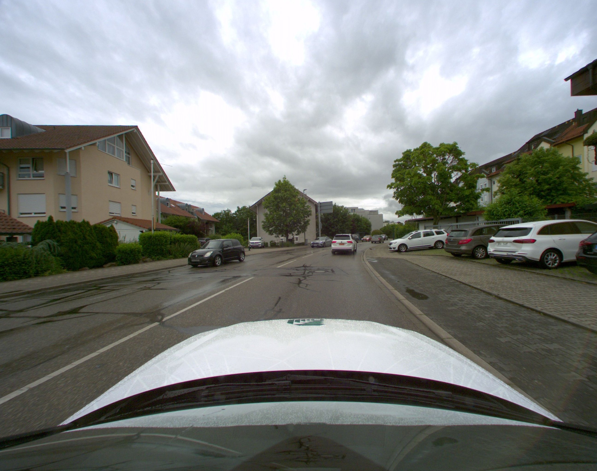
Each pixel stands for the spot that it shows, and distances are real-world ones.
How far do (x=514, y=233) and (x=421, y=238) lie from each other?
9278 millimetres

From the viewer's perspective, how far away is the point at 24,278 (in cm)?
905

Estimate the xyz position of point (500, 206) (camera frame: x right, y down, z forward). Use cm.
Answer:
(1263, -176, 1428)

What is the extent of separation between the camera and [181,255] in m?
16.7

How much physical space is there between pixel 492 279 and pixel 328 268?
589 cm

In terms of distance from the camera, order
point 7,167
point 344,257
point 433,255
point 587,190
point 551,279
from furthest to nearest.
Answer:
point 587,190 > point 7,167 > point 344,257 > point 433,255 > point 551,279

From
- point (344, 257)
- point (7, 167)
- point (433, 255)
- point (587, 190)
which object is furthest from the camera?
point (587, 190)

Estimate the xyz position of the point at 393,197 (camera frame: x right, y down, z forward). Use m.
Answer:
(9.50, -3.79, 23.45)

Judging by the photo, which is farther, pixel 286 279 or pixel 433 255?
pixel 433 255

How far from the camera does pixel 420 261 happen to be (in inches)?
427

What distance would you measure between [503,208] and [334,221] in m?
36.6

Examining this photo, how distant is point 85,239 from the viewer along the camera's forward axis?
12.0 meters

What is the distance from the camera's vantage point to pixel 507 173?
1225 inches

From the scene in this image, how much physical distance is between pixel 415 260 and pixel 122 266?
15603 mm

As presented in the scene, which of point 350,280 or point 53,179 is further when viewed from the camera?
point 53,179

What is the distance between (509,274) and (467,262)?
3.00 metres

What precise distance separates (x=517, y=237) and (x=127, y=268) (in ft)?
55.1

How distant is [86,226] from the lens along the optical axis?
12256 mm

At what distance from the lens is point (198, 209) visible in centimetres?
6749

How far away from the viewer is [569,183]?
86.4 feet

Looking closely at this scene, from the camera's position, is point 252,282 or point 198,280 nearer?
point 252,282

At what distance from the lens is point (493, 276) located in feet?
22.4

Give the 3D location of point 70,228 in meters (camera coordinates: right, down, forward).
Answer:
(-11.90, -0.29, 11.47)
